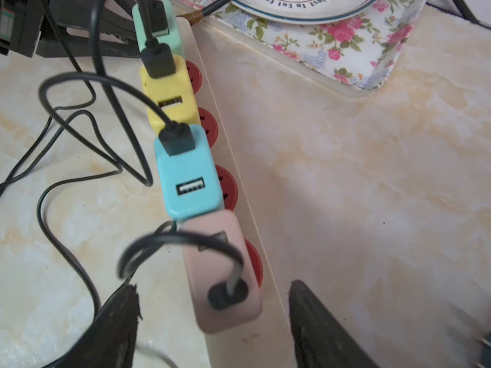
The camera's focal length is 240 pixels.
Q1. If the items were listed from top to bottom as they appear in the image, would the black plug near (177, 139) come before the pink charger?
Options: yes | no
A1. yes

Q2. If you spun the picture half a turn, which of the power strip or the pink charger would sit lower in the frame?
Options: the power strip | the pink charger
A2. the pink charger

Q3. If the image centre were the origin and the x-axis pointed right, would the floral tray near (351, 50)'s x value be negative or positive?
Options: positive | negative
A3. positive

